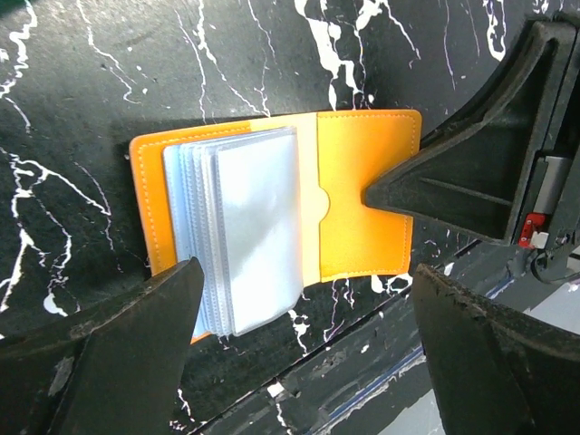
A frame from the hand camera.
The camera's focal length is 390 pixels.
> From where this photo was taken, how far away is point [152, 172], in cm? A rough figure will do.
Maybe 17 centimeters.
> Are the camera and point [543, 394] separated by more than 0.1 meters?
No
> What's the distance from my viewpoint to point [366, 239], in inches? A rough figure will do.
It's 9 inches away.
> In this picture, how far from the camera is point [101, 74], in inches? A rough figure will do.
Maybe 6 inches.
